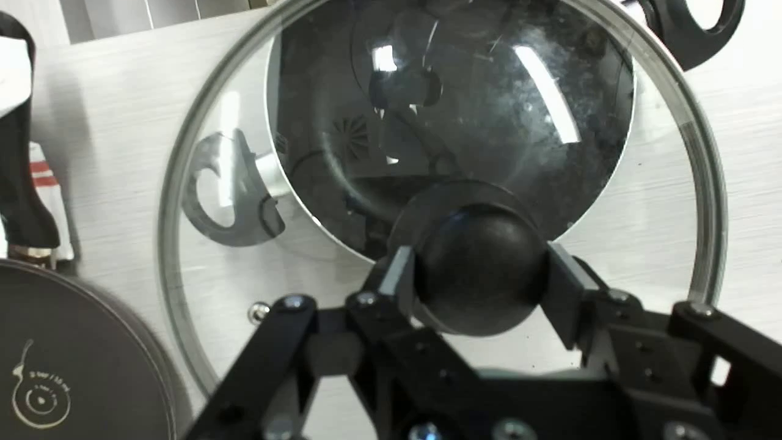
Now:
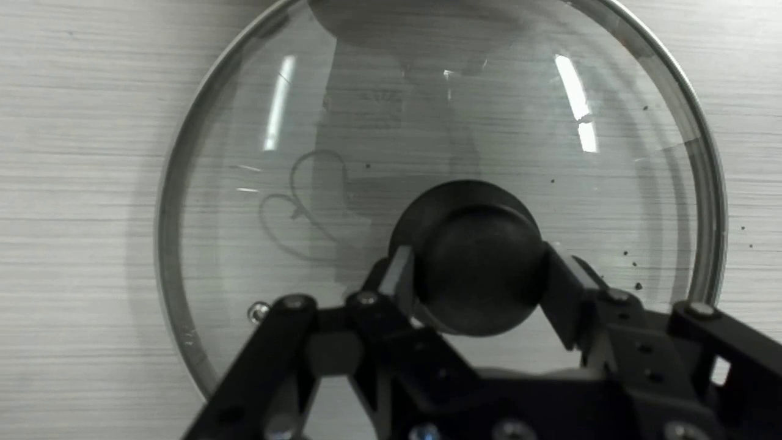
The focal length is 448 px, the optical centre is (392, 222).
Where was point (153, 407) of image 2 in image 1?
out of view
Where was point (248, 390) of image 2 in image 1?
on the gripper
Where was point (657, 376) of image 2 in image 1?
on the gripper
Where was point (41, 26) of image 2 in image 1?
hidden
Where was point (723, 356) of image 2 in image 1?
on the gripper
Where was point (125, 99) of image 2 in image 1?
hidden
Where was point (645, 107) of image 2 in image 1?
hidden
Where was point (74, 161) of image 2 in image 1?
hidden
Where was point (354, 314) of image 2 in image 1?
on the gripper
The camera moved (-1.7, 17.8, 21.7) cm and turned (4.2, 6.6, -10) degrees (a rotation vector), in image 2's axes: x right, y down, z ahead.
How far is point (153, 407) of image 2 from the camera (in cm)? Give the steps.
Match in image 1: out of view, so can't triangulate
Depth by eye ≈ 20.7 cm
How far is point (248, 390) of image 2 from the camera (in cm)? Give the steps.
Match in image 1: it moves with the camera, so can't triangulate
Depth by eye ≈ 8.7 cm
